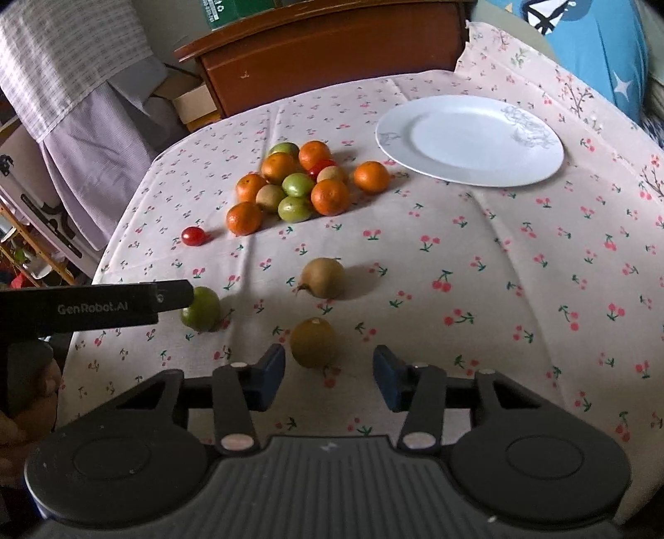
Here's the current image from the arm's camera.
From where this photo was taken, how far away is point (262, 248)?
254 mm
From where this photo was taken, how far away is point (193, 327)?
204 mm
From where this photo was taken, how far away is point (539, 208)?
206 mm
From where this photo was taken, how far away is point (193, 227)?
278 mm
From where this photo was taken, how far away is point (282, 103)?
448 mm
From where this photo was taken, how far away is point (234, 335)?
205 mm
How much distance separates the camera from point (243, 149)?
386 mm
